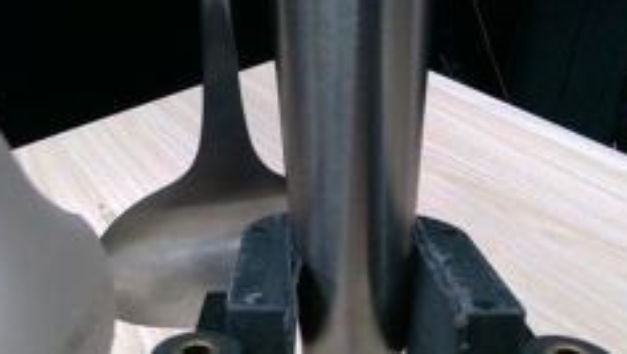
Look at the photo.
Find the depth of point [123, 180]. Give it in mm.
400 mm
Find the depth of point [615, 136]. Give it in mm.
1320 mm
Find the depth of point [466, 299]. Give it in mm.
71 mm
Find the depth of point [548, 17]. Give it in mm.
1258 mm
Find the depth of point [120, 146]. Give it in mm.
436 mm
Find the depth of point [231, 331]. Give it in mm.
70 mm
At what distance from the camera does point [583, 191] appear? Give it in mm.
378 mm
